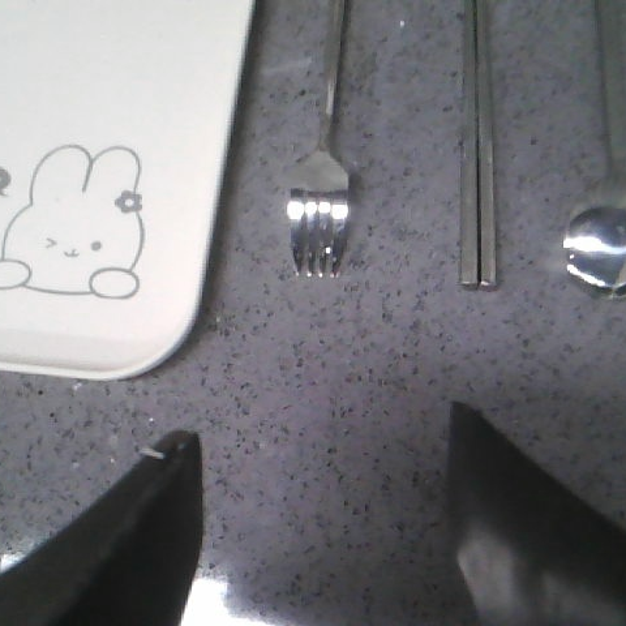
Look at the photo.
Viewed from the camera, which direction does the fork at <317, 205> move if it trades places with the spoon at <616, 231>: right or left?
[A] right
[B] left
[A] right
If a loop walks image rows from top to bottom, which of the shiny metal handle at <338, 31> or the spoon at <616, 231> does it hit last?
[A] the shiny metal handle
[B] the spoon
[B] the spoon
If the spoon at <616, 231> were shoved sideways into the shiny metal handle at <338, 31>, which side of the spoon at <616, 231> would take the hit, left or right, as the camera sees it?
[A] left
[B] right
[A] left
